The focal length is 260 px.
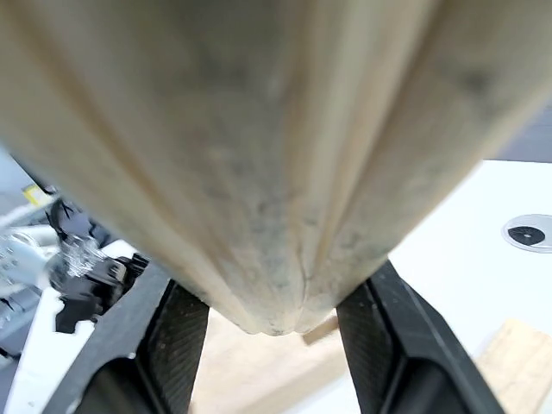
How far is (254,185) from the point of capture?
0.042 meters

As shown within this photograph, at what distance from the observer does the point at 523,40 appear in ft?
0.102

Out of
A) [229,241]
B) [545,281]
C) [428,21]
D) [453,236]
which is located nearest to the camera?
[428,21]

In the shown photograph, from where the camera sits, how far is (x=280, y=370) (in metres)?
0.229

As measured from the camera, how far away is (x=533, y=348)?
0.167 metres

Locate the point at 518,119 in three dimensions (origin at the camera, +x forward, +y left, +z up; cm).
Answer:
(3.9, -3.7, 1.6)

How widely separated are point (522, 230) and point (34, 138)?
349 millimetres

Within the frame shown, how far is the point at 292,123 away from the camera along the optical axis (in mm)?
35

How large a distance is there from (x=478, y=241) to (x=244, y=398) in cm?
26.8

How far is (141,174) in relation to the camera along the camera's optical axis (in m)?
0.041

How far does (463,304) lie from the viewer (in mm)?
219

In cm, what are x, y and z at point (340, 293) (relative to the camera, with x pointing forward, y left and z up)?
(7.1, -1.8, -1.9)

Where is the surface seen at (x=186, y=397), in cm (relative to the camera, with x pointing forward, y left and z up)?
(7.1, 2.3, -4.7)

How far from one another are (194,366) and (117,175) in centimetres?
5.9

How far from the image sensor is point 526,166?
31.8 cm

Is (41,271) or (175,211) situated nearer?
(175,211)

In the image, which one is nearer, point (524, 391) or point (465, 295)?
point (524, 391)

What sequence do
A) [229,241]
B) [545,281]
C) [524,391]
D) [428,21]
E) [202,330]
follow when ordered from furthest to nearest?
[545,281]
[524,391]
[202,330]
[229,241]
[428,21]

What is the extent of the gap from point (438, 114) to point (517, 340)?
0.223 metres

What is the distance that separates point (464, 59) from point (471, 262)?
0.276 m

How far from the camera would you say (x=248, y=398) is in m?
0.224

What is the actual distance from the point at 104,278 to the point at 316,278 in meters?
0.317

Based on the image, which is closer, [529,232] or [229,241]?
[229,241]
